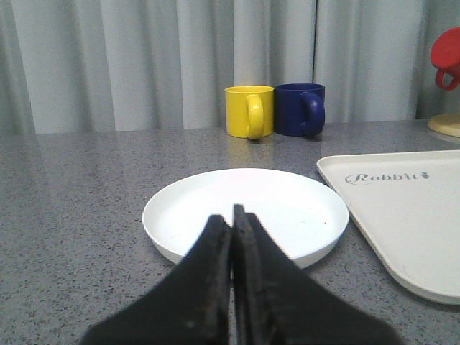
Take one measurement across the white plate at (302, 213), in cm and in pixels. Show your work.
Real span ≈ 17.9 cm
Edges: (143, 212), (347, 220)
Span in the image = √((347 − 143)² + (220 − 212)²) = 204 px
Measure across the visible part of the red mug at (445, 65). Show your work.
Real span ≈ 9.1 cm
Edges: (445, 31), (445, 89)
Span in the image = 89 − 31 = 58 px
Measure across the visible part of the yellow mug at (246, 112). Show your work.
Real span ≈ 8.5 cm
Edges: (226, 112), (273, 112)
Span in the image = 273 − 226 = 47 px
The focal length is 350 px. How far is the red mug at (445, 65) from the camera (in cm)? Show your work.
Distance from the camera = focal length × real span / span in the image = 350 × 9.1 / 58 = 54.9 cm
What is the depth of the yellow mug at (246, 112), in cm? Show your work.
Distance from the camera = focal length × real span / span in the image = 350 × 8.5 / 47 = 63.3 cm
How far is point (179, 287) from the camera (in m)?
0.074
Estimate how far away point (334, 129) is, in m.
0.655
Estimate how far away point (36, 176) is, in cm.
48.3
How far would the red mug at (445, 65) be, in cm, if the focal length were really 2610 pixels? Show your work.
Distance from the camera = focal length × real span / span in the image = 2610 × 9.1 / 58 = 409.5 cm
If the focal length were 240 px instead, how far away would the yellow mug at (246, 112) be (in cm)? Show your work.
Distance from the camera = focal length × real span / span in the image = 240 × 8.5 / 47 = 43.4 cm
